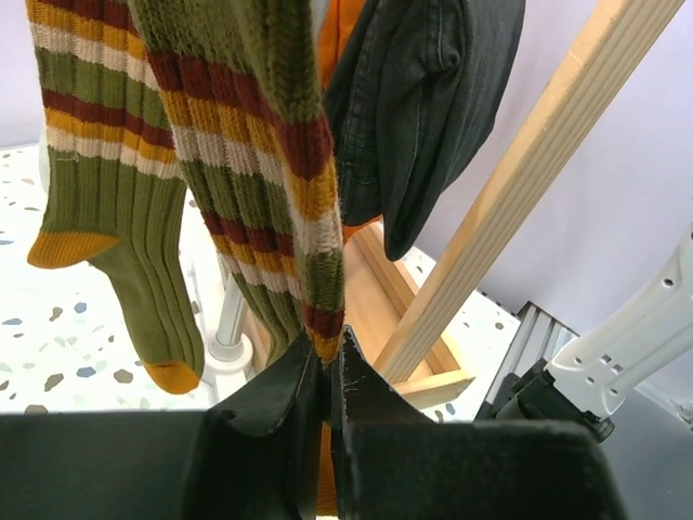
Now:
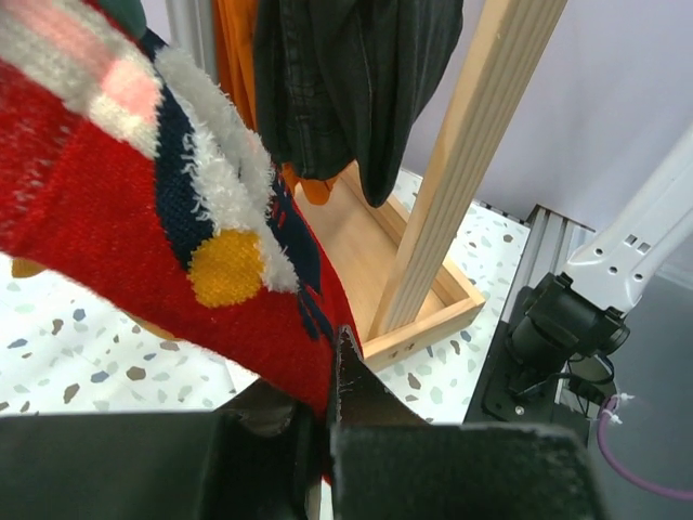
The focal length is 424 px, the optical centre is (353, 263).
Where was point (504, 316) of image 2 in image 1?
[488, 398]
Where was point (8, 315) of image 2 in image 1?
[10, 294]
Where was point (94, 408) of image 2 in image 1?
[76, 403]
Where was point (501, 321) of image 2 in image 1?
[486, 401]
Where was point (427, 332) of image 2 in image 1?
[417, 393]
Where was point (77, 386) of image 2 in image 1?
[61, 376]
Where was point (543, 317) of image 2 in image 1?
[529, 403]
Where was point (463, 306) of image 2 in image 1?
[454, 376]
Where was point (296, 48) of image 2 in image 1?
[361, 105]
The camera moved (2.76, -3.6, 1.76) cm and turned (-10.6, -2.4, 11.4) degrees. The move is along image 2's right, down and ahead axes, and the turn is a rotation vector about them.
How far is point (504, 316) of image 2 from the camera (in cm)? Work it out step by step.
In image 1: (488, 398)
Lens distortion: small
Without the rotation = (488, 398) rotated by (10.6, 2.4, -11.4) degrees = (519, 287)
Shift in y = 287 - 316 = -29 px
Pixels from centre = 287 - 263 = 24 px
Depth = (focal length * move down - pixels from centre * move ahead) / shift = (424 * (-3.6) - 24 * 1.76) / (-29) = (-1526.4 - 42.24) / (-29) = -1568.64 / (-29) = 54.1 cm
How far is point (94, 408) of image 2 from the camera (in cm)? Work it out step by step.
In image 1: (76, 403)
Lens distortion: small
Without the rotation = (76, 403) rotated by (10.6, 2.4, -11.4) degrees = (137, 364)
Shift in y = 364 - 408 = -44 px
Pixels from centre = 364 - 263 = 101 px
Depth = (focal length * move down - pixels from centre * move ahead) / shift = (424 * (-3.6) - 101 * 1.76) / (-44) = (-1526.4 - 177.76) / (-44) = -1704.16 / (-44) = 38.7 cm
